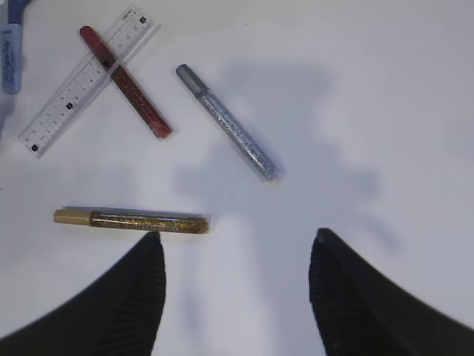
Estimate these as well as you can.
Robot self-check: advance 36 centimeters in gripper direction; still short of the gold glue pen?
No
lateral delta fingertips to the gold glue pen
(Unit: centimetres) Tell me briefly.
About 8 centimeters left, I think.
